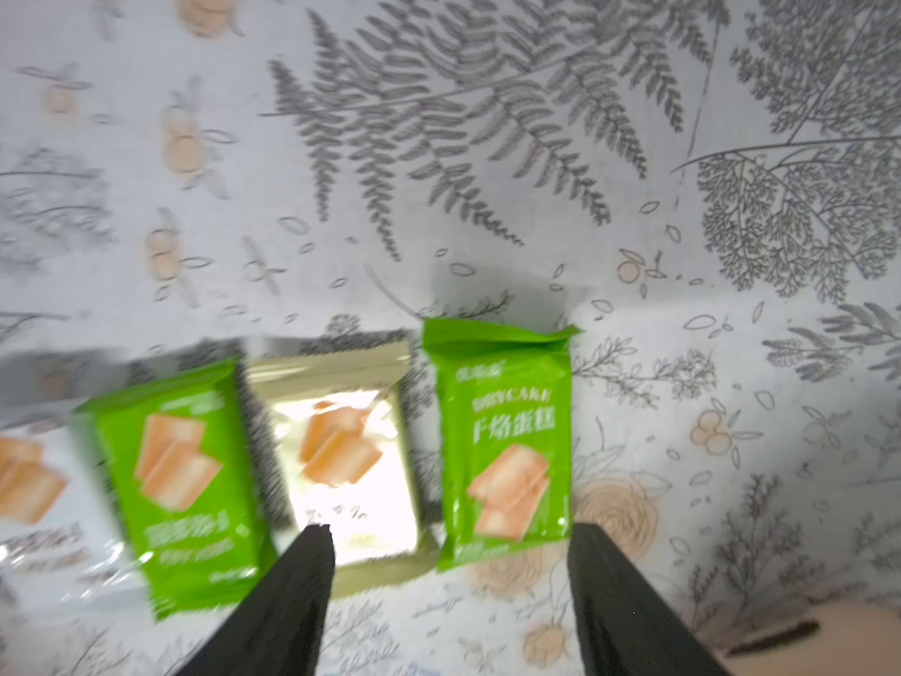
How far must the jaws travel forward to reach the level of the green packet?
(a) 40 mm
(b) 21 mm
a
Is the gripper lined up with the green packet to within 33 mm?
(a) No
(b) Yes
b
